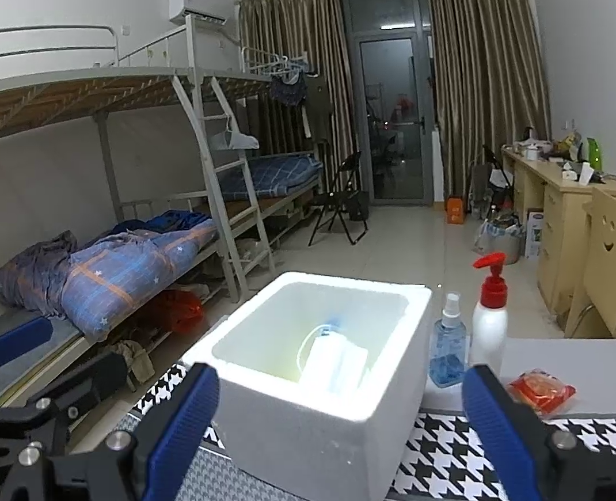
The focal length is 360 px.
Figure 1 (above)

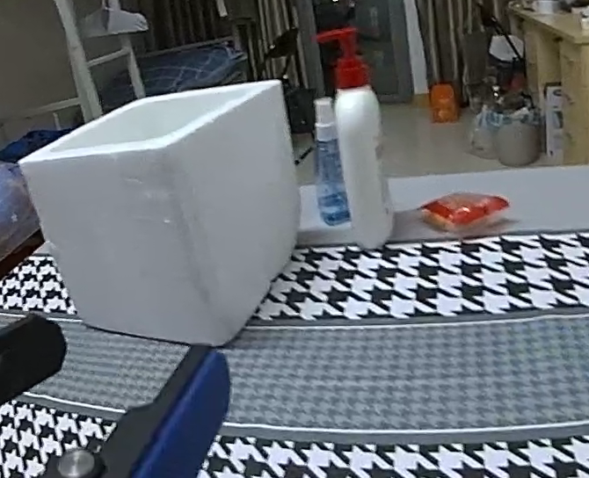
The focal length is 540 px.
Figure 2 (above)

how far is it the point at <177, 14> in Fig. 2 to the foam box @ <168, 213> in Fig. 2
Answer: 3.82 m or so.
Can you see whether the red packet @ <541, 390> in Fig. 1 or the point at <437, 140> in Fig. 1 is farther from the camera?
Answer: Probably the point at <437, 140> in Fig. 1.
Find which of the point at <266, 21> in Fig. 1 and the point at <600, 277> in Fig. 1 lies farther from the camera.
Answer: Probably the point at <266, 21> in Fig. 1.
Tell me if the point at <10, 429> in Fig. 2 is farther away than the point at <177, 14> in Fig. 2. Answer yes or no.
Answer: no
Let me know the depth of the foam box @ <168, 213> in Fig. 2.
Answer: Maybe 0.34 m.
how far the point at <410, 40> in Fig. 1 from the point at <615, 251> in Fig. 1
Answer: Just about 3.15 m.
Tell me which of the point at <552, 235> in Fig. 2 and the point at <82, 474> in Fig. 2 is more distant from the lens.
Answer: That would be the point at <552, 235> in Fig. 2.
